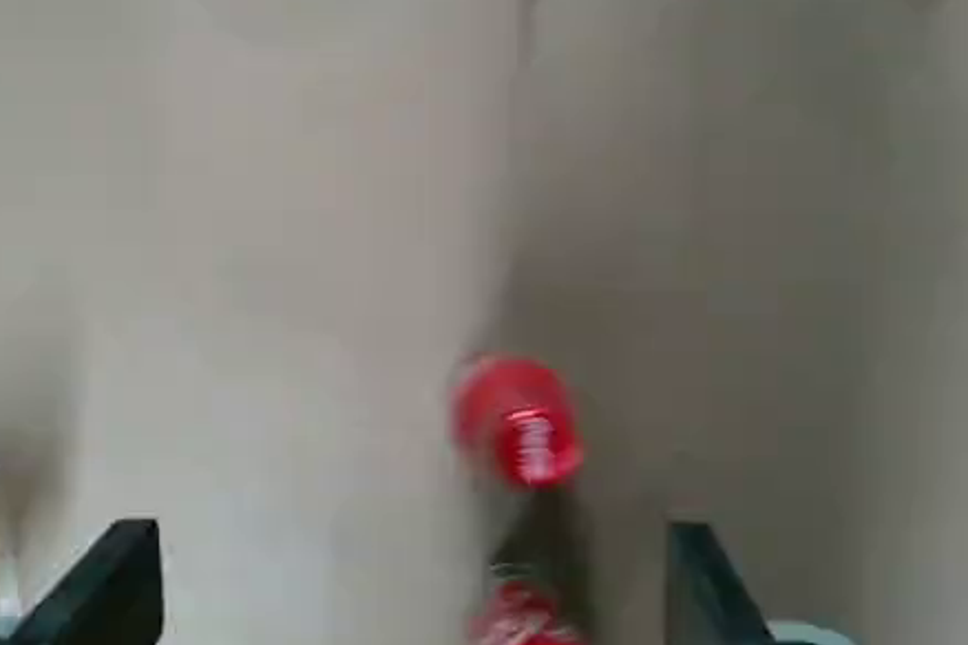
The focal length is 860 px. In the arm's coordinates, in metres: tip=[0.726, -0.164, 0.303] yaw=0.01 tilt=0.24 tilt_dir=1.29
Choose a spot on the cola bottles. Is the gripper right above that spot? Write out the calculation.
Cola bottles: at (513, 425)
Going straight down, the gripper lands at: (418, 410)
Offset right in the picture ≈ 0.032 m
Offset up in the picture ≈ 0.009 m
Picture right, in the arm's axes = (cos(yaw), sin(yaw)) = (cos(0.01), sin(0.01)) = (1.000, 0.010)
Picture up, in the arm's axes = (-sin(yaw), cos(yaw)) = (-0.010, 1.000)
Move = offset right · picture right + offset up · picture up = 0.032 · (1.000, 0.010) + 0.009 · (-0.010, 1.000) = (0.032, 0.009) m
Goal = tip + move = (0.726, -0.164) + (0.032, 0.009) = (0.758, -0.155) m
Length of the move = √(0.032² + 0.009²) = 0.033 m
Lined up (within 0.02 m)? 0.033 ≥ 0.02, so no
